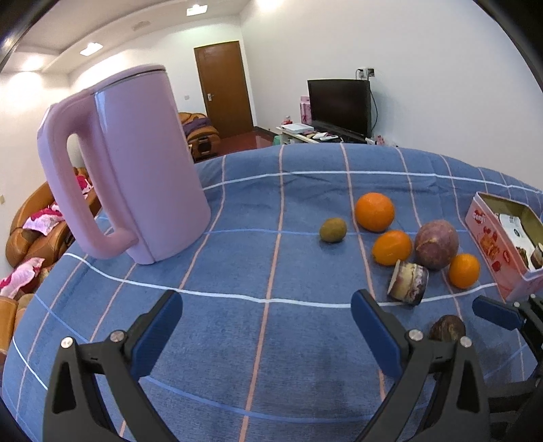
the large purple-brown round fruit located at (x=436, y=240) depth (from camera) (m) = 0.138
the small greenish-brown fruit located at (x=332, y=231) camera range (m) = 0.203
distance camera to the pink kettle (m) = 0.138
